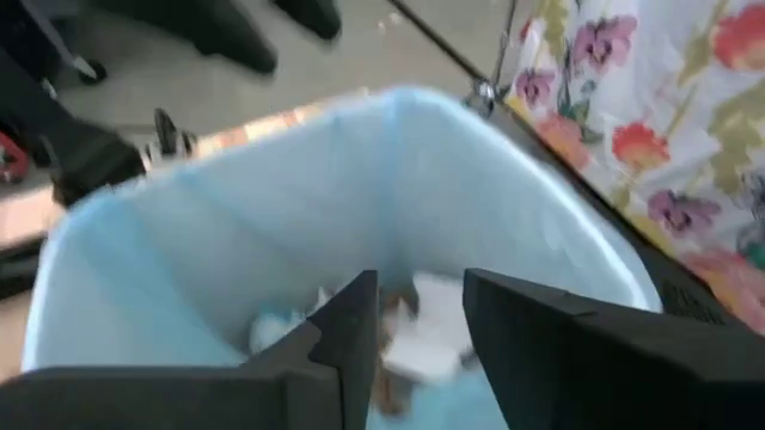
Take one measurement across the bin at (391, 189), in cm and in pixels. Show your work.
True size ≈ 24.4 cm
Opposite edges: (41, 262), (576, 194)
Size in pixels = sqrt((576 - 41)^2 + (262 - 194)^2) = 539 px
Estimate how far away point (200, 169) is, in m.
0.203
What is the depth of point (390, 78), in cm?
196.5
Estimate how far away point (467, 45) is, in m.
2.105
